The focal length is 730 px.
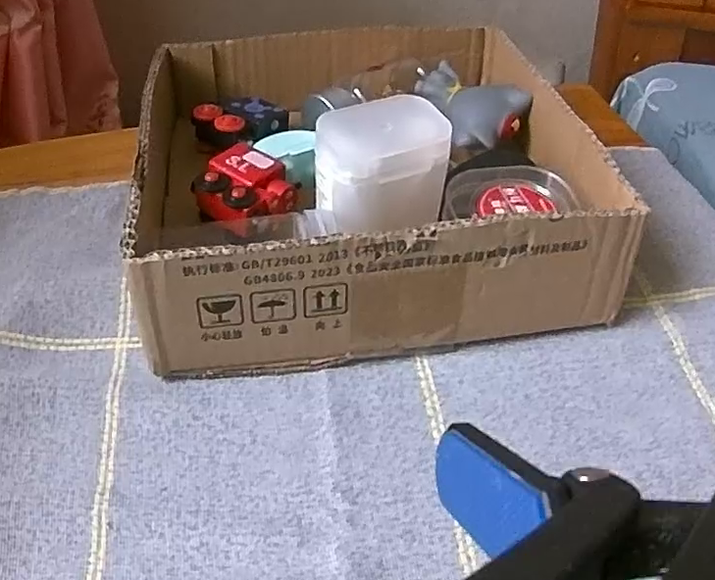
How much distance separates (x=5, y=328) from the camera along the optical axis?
1.186 ft

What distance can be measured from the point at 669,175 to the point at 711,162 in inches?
10.30

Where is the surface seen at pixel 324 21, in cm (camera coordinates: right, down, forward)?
(-3.9, -38.8, 101.0)

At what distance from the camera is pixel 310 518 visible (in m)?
0.302

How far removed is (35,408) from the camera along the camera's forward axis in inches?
12.96

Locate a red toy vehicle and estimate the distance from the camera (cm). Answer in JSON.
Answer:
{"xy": [242, 185], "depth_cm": 39.2}

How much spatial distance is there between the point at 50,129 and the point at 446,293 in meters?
0.566

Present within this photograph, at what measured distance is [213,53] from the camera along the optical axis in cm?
49.2

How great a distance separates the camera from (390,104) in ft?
1.190

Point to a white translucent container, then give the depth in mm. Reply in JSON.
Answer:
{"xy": [380, 164], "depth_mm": 342}

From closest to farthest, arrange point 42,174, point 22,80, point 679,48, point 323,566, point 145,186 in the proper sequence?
point 323,566 → point 145,186 → point 42,174 → point 22,80 → point 679,48

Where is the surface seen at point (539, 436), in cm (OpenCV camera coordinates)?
(8.9, 6.9, 33.8)

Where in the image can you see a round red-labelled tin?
(512,198)

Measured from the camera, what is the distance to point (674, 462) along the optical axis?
325 mm

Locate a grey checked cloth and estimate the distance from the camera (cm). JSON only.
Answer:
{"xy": [247, 462], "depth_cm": 32.0}

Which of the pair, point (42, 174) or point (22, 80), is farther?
point (22, 80)

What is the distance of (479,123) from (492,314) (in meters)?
0.154

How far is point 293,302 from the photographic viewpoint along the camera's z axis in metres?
0.331

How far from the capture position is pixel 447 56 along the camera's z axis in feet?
1.735

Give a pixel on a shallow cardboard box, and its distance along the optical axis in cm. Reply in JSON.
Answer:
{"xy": [375, 296], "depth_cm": 33.8}

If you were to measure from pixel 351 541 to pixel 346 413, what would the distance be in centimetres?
6.8

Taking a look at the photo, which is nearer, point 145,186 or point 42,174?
point 145,186
